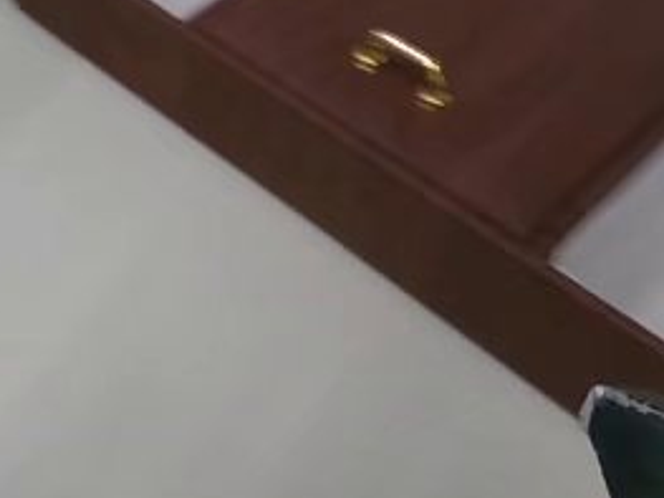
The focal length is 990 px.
What's the distance from my viewpoint to the spot at (470, 251)? Report lengths in centimeters. Digits only.
17.6

I want to know how far the spot at (458, 183) is from the spot at (470, 251). Report lengths in centimeters. Digits only.
1.2

How much distance separates the camera from the spot at (458, 183)? Report lengths in centimeters. Digits only.
17.7

How far does the spot at (533, 367) lie from the point of view of this shot? Report lengths in centimeters. Digits only.
18.3

need distance the spot at (533, 367) to the spot at (109, 294)
Report lengths in centimeters. Digits only.
8.2

The spot at (165, 26) from the spot at (31, 370), distance? Report lengths in centimeters. Digits only.
7.5

